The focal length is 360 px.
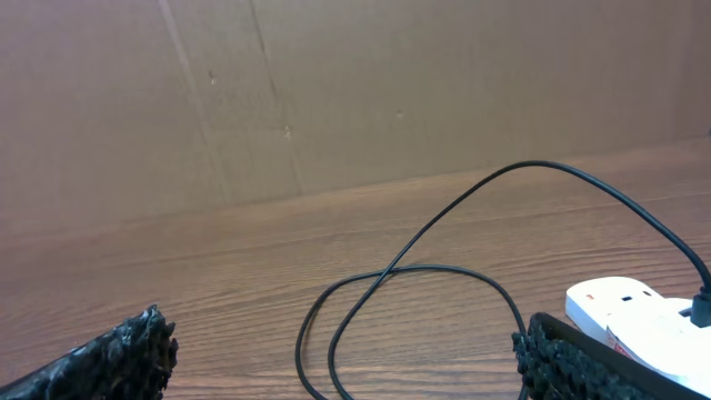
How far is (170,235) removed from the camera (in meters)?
0.614

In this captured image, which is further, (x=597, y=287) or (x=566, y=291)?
(x=566, y=291)

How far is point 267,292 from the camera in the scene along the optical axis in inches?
16.50

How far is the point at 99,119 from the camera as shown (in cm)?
63.3

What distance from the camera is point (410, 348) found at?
0.312m

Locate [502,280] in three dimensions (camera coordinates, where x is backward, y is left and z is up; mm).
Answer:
(-362, -152, -83)

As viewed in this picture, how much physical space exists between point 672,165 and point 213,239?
677mm

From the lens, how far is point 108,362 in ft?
0.226

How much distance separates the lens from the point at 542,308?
0.321 m

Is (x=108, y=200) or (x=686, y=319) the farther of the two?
(x=108, y=200)

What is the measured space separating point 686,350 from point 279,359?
0.292 metres

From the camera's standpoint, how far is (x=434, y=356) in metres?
0.299

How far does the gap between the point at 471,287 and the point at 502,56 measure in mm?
364

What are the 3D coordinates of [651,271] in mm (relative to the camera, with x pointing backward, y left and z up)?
(-335, -282, -69)

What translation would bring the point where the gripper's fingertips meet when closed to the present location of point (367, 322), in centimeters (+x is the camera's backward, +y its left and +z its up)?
(-25.3, -1.5, -8.6)

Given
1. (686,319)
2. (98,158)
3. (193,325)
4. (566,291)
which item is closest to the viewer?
(686,319)

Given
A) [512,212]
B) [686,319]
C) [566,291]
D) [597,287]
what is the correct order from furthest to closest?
[512,212] → [566,291] → [597,287] → [686,319]

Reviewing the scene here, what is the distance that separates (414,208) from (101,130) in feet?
1.871

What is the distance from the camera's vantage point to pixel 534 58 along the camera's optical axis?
0.533m

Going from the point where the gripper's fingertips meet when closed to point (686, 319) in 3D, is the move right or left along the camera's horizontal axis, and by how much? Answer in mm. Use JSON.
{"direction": "right", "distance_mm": 206}

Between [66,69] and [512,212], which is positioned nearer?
[512,212]

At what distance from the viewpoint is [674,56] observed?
0.515m

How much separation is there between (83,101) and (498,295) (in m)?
0.717

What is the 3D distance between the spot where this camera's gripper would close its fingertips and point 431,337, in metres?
0.249

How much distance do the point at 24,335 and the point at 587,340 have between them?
1.940 feet

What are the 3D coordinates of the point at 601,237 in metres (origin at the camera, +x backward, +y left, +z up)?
(-0.392, -0.274, -0.043)

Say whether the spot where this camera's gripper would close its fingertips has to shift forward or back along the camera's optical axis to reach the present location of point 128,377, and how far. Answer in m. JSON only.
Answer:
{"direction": "back", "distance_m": 0.019}
